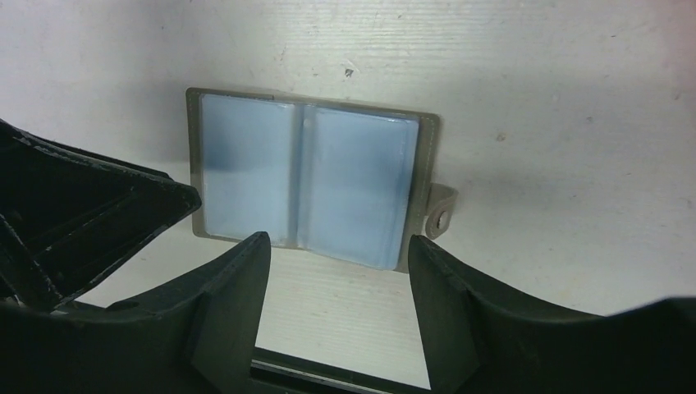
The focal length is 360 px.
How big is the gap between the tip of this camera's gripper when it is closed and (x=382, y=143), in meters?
0.076

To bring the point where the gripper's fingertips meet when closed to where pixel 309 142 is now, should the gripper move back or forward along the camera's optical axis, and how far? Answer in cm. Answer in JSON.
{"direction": "forward", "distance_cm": 7.0}

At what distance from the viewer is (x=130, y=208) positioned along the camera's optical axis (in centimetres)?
16.8

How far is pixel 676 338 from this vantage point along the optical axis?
0.033 metres

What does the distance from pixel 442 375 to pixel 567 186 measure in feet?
0.497

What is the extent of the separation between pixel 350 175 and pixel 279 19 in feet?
0.330

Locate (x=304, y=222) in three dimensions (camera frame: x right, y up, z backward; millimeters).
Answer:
(-27, -17, -235)

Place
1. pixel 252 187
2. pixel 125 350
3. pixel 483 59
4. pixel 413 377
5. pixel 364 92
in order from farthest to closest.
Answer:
1. pixel 413 377
2. pixel 252 187
3. pixel 364 92
4. pixel 483 59
5. pixel 125 350

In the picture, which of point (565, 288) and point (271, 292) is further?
point (271, 292)

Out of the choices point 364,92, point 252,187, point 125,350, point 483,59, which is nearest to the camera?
point 125,350

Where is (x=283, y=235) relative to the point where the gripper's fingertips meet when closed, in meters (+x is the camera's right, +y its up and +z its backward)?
(-0.039, -0.009, -0.094)

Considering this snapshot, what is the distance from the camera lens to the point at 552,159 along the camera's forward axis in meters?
0.196

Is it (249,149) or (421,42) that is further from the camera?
(249,149)

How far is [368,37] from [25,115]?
0.923 ft

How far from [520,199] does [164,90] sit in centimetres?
24.1

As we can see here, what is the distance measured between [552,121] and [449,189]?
0.215ft

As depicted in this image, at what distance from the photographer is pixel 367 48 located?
202 millimetres

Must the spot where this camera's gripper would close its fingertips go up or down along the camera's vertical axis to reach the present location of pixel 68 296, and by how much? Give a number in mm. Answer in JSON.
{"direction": "down", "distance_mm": 23}

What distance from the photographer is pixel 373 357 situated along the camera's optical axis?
272 mm

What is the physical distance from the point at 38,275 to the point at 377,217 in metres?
0.161

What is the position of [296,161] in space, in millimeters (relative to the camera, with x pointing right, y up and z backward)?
(-31, 22, -226)

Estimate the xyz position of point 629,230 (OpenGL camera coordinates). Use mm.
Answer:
(160, -19, -198)

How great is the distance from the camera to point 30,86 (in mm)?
270

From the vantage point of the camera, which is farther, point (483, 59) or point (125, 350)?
point (483, 59)

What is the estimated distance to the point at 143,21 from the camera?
230mm

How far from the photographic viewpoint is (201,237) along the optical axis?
259 millimetres

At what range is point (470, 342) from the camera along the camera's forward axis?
0.249 feet
